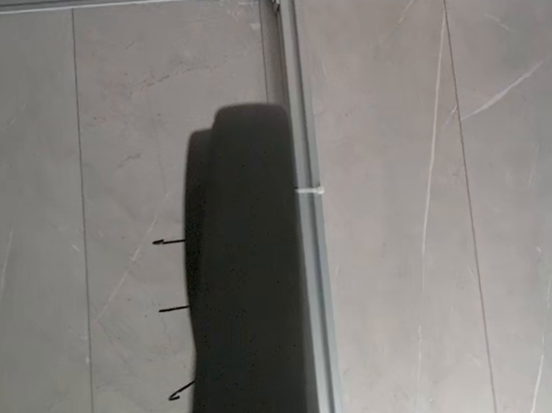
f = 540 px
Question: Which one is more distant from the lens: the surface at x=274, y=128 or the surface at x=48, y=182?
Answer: the surface at x=48, y=182

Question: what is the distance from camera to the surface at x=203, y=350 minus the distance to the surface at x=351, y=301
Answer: -63.7 cm

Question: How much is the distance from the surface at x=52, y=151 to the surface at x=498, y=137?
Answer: 59.5 cm

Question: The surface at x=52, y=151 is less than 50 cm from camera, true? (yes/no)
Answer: no

